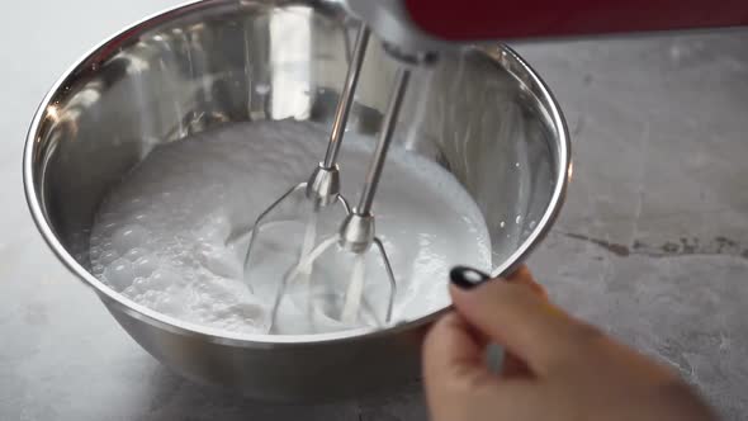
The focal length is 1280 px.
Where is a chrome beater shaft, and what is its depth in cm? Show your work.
Position in the image: (359, 230)
Endpoints: (334, 316), (410, 70)
Size in pixels = √((410 - 334)² + (316 - 70)²) = 257 px
Physical size ≈ 10.5 cm
Distance = focal length × physical size / size in pixels = 1280 × 10.5 / 257 = 52.3 cm
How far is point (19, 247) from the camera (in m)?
0.66
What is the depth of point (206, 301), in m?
0.58
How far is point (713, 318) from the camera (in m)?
0.66
